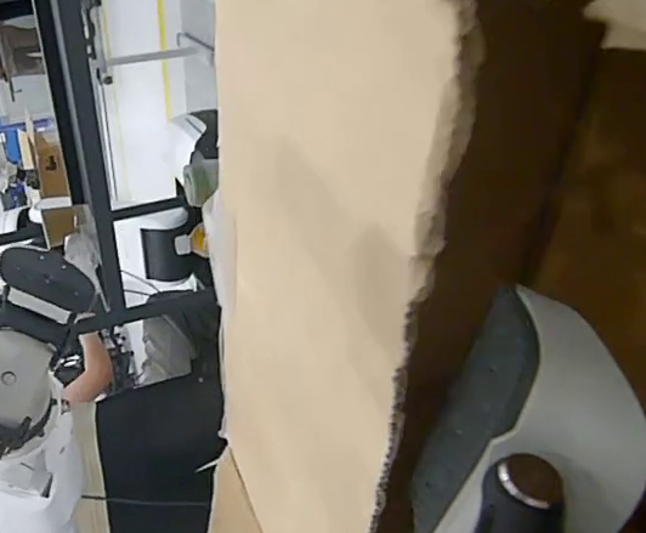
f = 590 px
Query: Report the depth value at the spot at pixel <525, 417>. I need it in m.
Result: 0.081
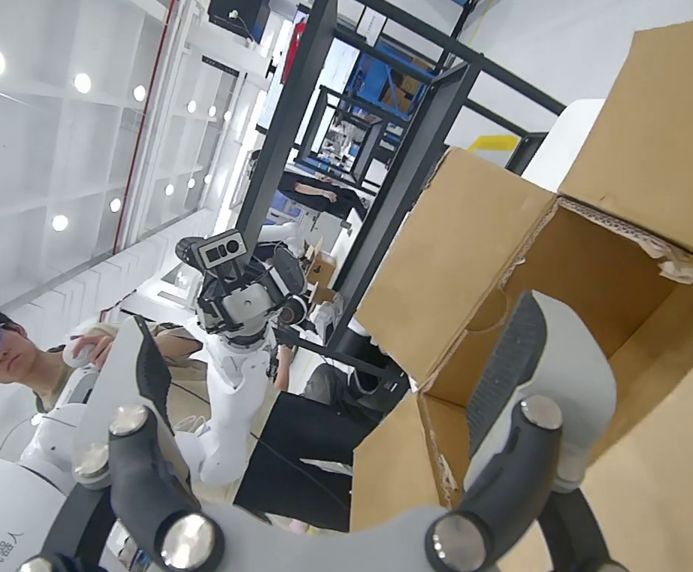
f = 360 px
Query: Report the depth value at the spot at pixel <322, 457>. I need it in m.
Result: 0.997
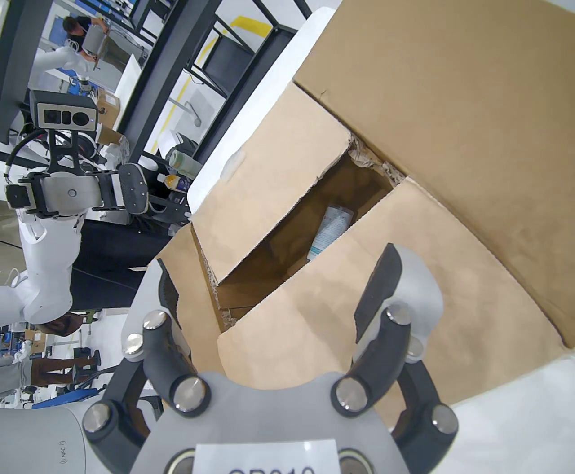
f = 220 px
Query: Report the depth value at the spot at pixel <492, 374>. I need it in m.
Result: 0.101
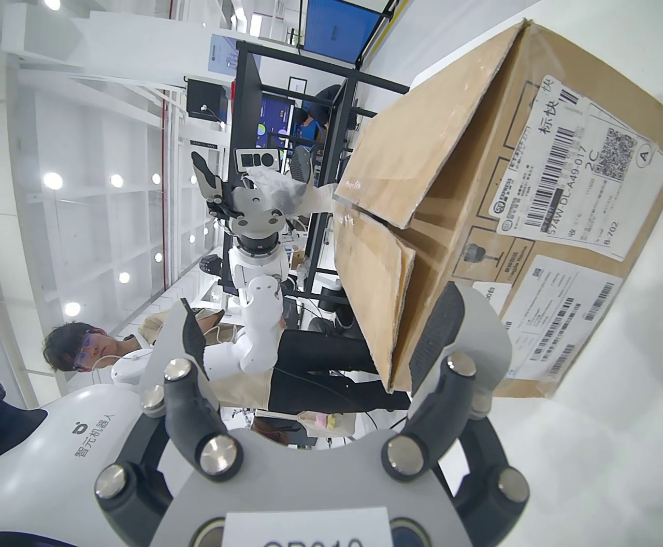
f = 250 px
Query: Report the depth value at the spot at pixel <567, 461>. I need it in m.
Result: 0.196
